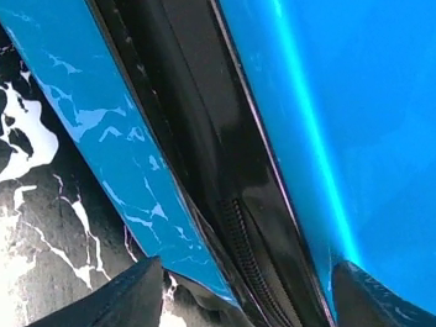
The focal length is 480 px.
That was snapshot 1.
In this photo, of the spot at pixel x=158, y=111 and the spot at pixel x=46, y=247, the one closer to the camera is the spot at pixel x=158, y=111.
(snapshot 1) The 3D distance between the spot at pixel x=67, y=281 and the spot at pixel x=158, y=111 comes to 14 cm.
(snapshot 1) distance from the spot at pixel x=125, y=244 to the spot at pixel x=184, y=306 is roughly 6 cm
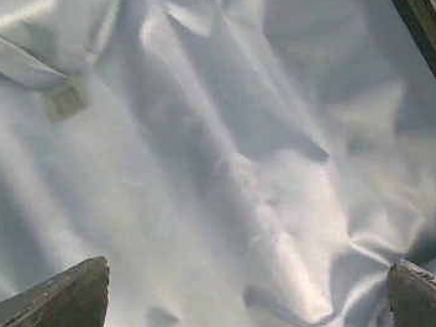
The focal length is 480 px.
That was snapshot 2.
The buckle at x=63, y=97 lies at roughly 36 cm from the camera.
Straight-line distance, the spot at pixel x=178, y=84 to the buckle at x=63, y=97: 8 cm.
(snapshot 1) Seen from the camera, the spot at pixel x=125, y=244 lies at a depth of 27 cm.
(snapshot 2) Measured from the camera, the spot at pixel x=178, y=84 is 37 cm away.
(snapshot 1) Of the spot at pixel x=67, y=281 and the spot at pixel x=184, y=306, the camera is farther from the spot at pixel x=184, y=306.
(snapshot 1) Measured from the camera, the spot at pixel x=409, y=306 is 10 cm away.
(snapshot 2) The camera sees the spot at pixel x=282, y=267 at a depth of 36 cm.
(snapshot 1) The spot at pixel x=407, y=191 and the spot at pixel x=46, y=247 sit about 18 cm from each other.
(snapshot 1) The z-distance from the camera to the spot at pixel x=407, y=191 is 12 cm.
